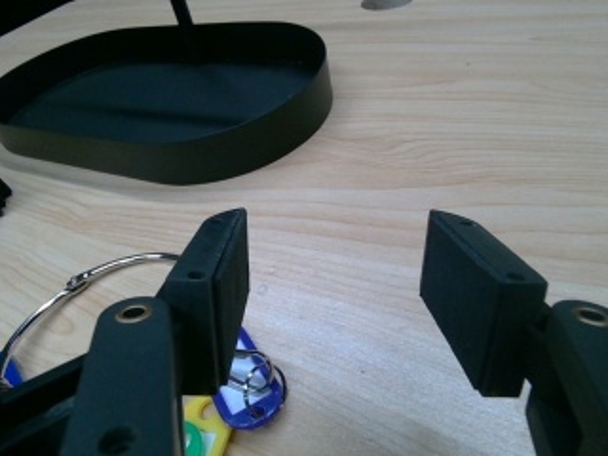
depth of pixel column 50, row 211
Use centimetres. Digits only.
24.5
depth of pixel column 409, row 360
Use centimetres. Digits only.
14.1
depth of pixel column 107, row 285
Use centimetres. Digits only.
19.2
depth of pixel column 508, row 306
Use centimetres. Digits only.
7.3
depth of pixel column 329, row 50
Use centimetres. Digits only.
33.1
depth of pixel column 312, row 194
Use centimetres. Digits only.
21.1
